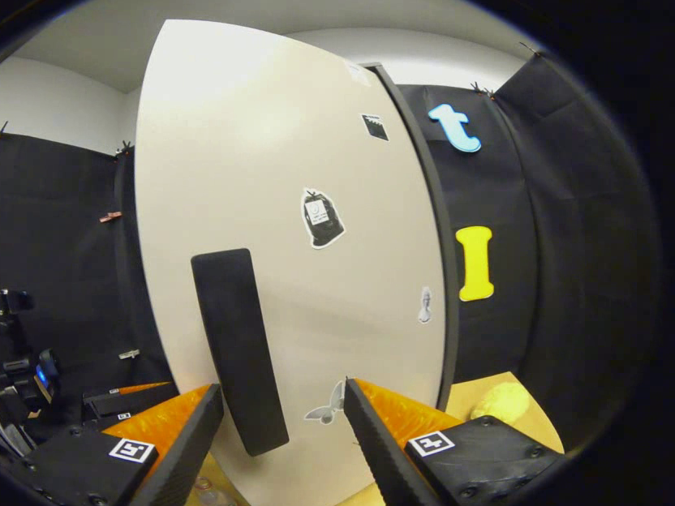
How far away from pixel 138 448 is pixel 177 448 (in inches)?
0.61

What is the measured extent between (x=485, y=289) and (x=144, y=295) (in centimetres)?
121.6

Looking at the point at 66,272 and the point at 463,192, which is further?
the point at 463,192

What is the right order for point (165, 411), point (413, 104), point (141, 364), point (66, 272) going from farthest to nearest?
point (413, 104) → point (141, 364) → point (66, 272) → point (165, 411)

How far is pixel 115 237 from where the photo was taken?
71.3cm

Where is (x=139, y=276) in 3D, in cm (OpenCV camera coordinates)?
(-67.3, 8.6, 69.7)

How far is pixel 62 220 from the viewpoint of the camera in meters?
0.488

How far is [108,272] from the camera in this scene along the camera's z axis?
25.84 inches

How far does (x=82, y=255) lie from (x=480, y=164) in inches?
59.65

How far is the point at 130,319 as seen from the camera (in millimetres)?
689

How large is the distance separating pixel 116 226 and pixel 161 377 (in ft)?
2.256

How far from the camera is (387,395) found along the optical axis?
11.4 cm

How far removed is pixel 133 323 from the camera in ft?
2.255

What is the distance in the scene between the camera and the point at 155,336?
2.240 ft

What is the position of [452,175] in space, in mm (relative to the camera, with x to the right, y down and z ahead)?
(441, -323, 867)

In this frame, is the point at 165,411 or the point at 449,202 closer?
the point at 165,411

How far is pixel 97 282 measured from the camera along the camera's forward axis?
0.597 meters

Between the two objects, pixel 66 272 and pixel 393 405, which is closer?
pixel 393 405

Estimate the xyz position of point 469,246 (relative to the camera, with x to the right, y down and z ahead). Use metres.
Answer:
(0.482, -0.032, 0.857)

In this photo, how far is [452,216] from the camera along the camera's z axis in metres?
0.863

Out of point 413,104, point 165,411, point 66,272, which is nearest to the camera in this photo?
point 165,411

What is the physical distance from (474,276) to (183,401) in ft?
3.128

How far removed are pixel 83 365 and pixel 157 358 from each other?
0.296 meters
